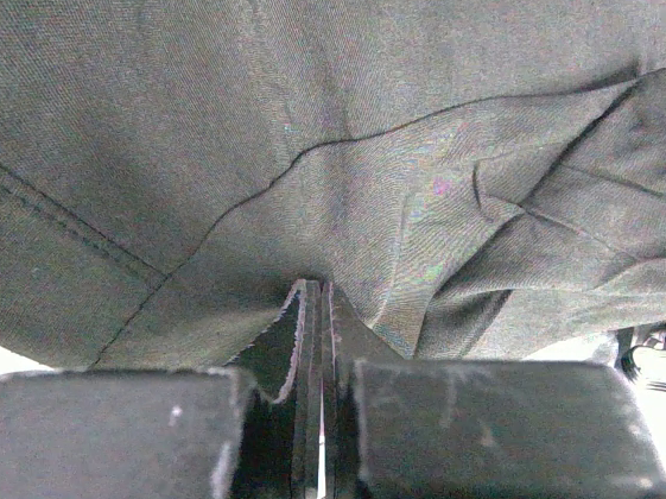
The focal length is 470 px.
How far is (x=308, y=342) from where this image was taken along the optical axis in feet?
0.33

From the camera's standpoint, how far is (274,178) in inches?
5.01

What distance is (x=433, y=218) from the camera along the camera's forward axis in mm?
159

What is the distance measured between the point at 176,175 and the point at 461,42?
0.09 meters

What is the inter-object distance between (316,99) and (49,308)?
86mm

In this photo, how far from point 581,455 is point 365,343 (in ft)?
0.22

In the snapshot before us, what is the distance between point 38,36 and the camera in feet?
0.31

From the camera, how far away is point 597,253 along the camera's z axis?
19.5 cm

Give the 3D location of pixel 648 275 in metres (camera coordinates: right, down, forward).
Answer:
(0.140, 0.011, 0.206)

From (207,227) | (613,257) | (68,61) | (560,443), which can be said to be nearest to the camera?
(560,443)

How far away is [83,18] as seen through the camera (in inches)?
3.87

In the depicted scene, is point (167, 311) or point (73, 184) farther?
point (167, 311)

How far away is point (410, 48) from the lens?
0.13 meters

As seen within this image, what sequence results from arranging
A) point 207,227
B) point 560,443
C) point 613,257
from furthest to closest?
point 613,257, point 207,227, point 560,443

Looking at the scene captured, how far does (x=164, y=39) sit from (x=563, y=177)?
0.15m

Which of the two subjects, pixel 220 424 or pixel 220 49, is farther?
pixel 220 49

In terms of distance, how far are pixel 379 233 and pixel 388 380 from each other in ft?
0.36

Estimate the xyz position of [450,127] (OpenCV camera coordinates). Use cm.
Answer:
(3.7, -3.8, 14.5)

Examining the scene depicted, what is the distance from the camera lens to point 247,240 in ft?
0.43

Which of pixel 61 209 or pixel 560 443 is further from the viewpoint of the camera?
pixel 61 209

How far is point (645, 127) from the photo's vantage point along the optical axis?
0.600ft

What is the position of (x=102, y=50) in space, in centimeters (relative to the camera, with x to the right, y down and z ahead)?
(-5.1, -4.4, 10.2)
